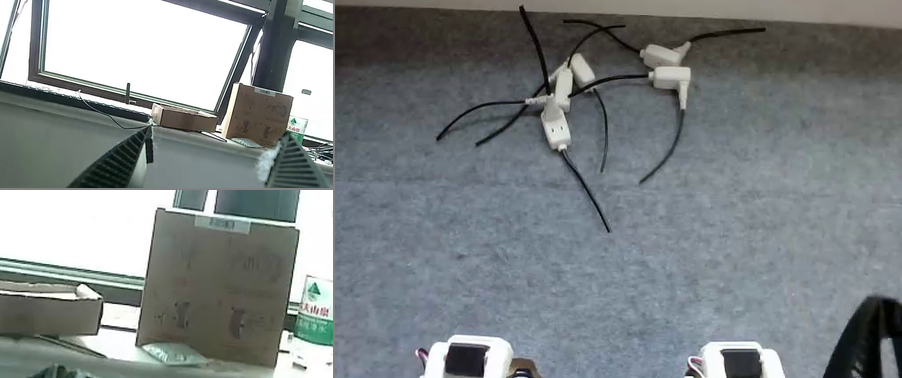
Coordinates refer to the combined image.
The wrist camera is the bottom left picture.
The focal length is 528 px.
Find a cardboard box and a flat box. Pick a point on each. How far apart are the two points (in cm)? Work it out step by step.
Cardboard box: at (220, 286), depth ≈ 64.1 cm
Flat box: at (20, 308), depth ≈ 63.6 cm
Offset in the image plane ≈ 24.4 cm
Depth offset = 64.1 - 63.6 = 0.5 cm
Straight-line distance = sqrt(offset in the image plane^2 + depth offset^2) = sqrt(24.4^2 + 0.5^2) = 24.4 cm
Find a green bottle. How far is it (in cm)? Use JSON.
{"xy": [318, 311], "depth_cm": 74.2}
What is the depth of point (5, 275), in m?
0.914
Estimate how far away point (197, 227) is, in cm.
63.7
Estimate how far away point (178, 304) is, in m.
0.651
